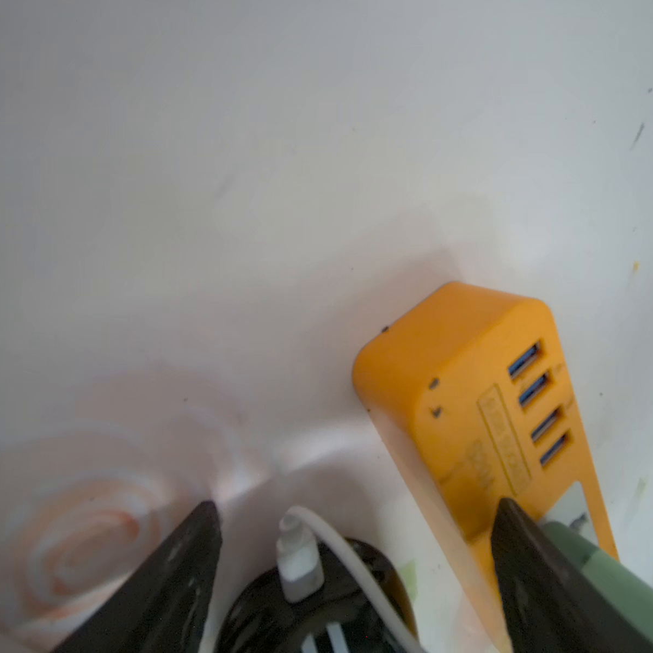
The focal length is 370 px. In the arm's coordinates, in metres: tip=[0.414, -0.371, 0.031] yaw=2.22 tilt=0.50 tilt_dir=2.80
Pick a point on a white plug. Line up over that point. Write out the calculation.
White plug: at (300, 570)
Going straight down, the gripper lands at: (334, 478)
Gap right in the picture ≈ -0.016 m
Gap up in the picture ≈ -0.011 m
Picture right, in the arm's axes = (cos(yaw), sin(yaw)) = (cos(2.22), sin(2.22)) = (-0.605, 0.797)
Picture up, in the arm's axes = (-sin(yaw), cos(yaw)) = (-0.797, -0.605)
Move = gap right · picture right + gap up · picture up = -0.016 · (-0.605, 0.797) + (-0.011) · (-0.797, -0.605) = (0.018, -0.006) m
Target = tip + move = (0.414, -0.371) + (0.018, -0.006) = (0.432, -0.377) m
Distance to move = √(0.018² + (-0.006)²) = 0.019 m
Already lined up (within 0.02 m)? 0.019 < 0.02, so yes
